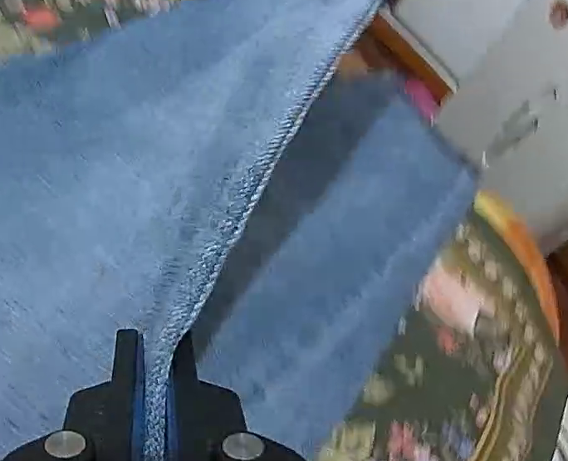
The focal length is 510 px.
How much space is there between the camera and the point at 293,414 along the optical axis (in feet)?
0.575

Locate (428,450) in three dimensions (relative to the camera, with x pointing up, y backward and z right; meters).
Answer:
(-0.090, -0.195, 0.065)

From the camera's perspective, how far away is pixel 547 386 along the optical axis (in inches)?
12.63

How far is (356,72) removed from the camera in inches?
17.27

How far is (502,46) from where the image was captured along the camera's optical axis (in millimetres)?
904

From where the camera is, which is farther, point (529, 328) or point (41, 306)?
point (529, 328)

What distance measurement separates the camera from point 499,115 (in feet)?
3.114

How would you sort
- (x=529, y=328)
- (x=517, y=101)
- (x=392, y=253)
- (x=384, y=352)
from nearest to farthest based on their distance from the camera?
(x=384, y=352), (x=392, y=253), (x=529, y=328), (x=517, y=101)

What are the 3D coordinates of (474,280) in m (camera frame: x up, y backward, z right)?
(-0.034, -0.335, 0.133)

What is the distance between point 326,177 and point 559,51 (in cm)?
76.0

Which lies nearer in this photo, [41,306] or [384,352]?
[41,306]

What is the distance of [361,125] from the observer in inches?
14.78

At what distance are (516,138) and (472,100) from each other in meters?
0.134

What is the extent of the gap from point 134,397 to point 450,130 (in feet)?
3.543

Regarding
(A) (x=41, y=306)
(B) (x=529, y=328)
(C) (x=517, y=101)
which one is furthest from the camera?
(C) (x=517, y=101)

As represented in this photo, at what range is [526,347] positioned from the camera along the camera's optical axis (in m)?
0.327

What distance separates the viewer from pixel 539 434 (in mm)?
274

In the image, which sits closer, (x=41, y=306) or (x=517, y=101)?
(x=41, y=306)

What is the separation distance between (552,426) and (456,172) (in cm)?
21.1

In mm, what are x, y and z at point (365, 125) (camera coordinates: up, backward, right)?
(77, -375, 63)

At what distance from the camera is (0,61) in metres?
0.272

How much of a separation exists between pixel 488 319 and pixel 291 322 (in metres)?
0.181

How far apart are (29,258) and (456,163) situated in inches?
14.04
